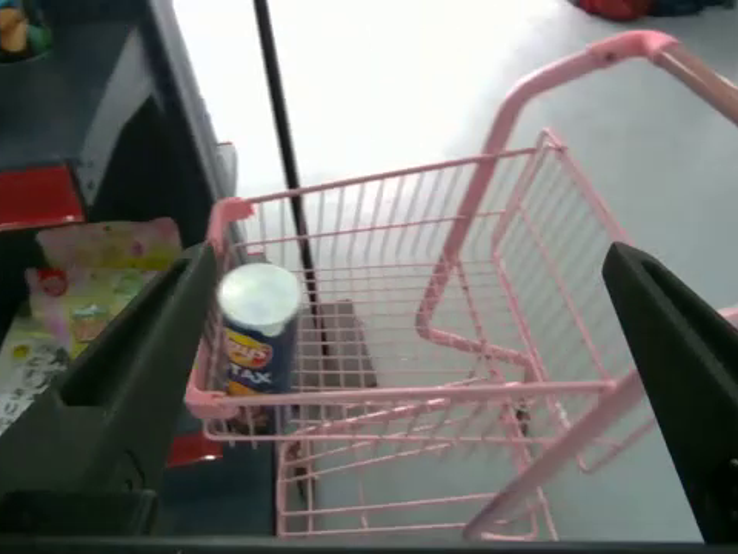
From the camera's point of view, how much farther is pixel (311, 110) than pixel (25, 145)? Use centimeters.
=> 191 centimeters.
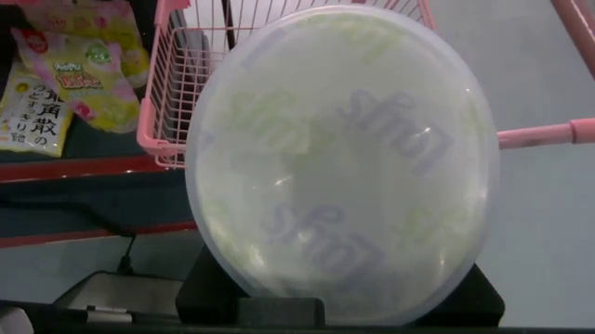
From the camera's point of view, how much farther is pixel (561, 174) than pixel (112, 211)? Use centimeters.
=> 31 centimeters.
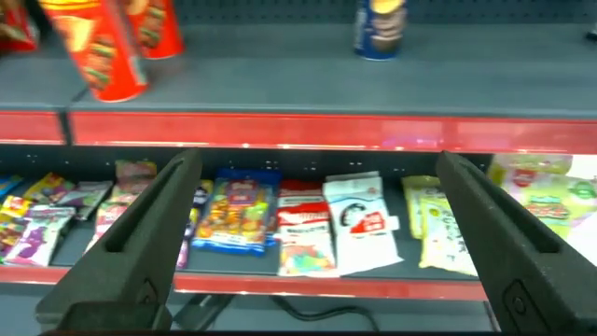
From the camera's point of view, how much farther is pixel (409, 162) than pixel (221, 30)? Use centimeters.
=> 26 centimeters.
